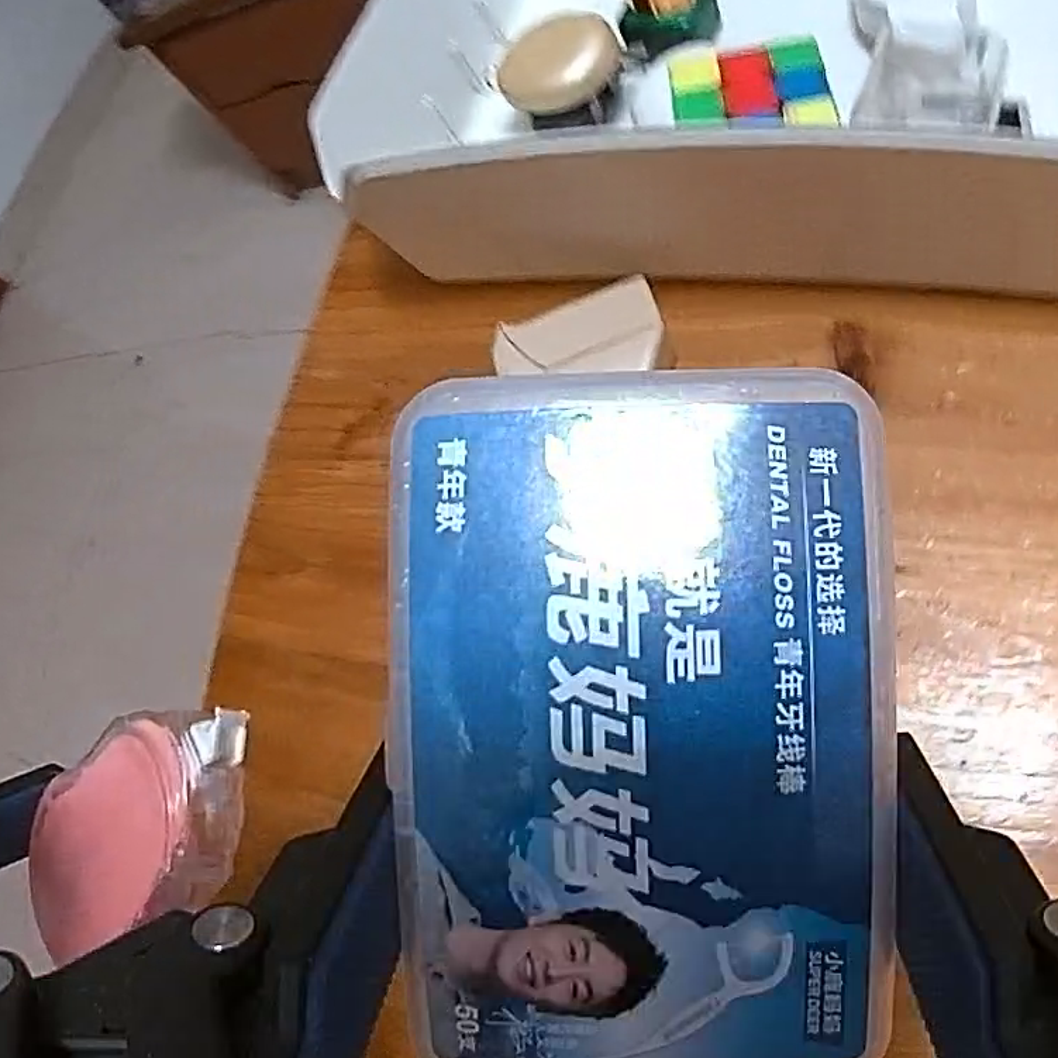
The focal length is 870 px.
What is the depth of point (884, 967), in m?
0.080
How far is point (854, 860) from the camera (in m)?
0.079
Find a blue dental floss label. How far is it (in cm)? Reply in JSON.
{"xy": [641, 712], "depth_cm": 7.9}
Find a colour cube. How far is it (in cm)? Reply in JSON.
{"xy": [775, 82], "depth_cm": 25.5}
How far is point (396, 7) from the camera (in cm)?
29.2
